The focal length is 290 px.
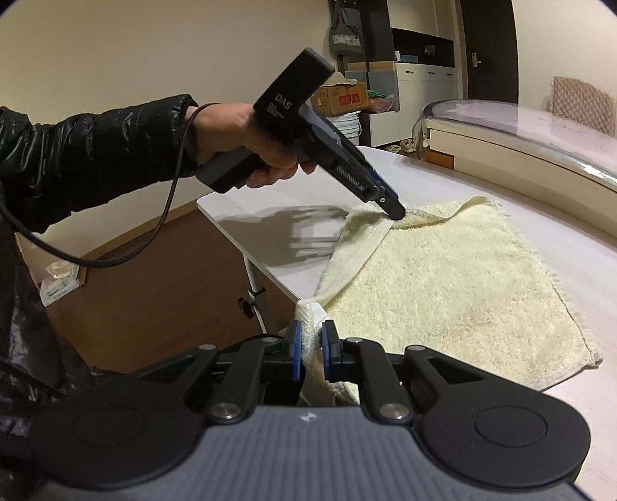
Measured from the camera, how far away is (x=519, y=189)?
36.9 centimetres

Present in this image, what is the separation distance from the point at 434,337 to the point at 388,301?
0.048 metres

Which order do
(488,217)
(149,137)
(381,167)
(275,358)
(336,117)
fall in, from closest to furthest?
(275,358) → (149,137) → (488,217) → (381,167) → (336,117)

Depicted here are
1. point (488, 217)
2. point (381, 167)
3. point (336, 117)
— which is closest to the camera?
point (488, 217)

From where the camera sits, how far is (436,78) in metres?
2.366

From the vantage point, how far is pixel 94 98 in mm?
1262

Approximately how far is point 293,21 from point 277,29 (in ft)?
0.577

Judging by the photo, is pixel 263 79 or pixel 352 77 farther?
pixel 352 77

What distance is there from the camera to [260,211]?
399 mm

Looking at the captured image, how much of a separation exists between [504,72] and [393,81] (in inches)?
55.50

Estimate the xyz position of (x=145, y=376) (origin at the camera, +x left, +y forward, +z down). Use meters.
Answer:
(0.044, 0.065, 0.031)

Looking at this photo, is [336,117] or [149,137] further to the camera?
[336,117]

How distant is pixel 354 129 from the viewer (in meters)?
2.164

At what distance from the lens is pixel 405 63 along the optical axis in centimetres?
209.4

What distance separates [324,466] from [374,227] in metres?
0.287

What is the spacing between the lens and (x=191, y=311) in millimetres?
1240

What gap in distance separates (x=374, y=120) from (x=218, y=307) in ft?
6.501

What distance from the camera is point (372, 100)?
84.36 inches

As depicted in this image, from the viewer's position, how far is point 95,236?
1.710 m

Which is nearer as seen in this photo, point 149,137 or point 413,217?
point 149,137

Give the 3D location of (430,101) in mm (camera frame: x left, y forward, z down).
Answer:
(-1282, 2455, -1686)

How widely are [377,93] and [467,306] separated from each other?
261.3 cm

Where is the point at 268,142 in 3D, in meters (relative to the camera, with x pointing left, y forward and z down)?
(0.038, 0.256, -0.115)
